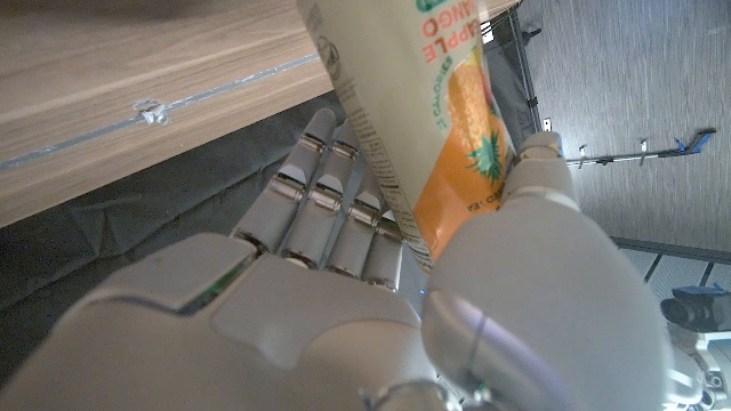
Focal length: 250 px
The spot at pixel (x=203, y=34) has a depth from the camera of 6.0 in.
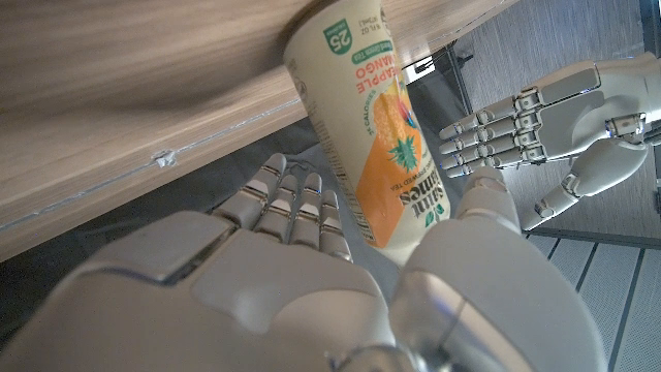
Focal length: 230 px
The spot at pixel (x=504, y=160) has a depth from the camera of 11.8 in.
